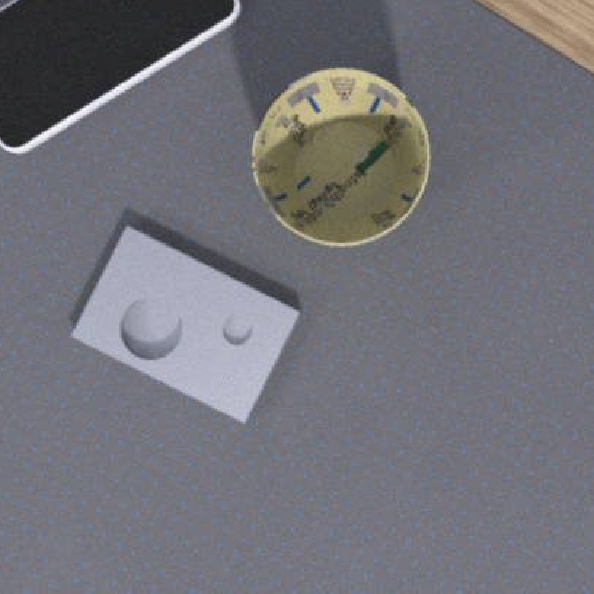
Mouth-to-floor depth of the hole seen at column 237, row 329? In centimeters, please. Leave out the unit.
0.3
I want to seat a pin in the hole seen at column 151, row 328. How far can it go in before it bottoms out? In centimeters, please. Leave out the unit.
0.8
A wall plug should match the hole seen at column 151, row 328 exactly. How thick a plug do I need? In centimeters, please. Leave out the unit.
3.3
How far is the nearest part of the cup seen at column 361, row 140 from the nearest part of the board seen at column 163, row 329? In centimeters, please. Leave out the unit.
4.3
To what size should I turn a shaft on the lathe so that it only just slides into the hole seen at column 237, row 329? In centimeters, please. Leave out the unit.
1.6
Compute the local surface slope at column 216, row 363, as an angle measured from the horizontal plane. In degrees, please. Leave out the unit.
0
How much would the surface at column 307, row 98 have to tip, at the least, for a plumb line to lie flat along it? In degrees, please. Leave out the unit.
10
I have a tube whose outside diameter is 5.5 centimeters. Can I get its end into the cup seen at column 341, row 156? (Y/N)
Y
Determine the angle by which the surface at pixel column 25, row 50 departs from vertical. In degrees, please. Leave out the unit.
90
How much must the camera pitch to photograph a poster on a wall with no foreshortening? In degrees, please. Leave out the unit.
85
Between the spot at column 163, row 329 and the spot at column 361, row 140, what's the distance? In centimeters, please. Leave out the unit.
14.7
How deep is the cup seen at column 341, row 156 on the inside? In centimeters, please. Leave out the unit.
6.3
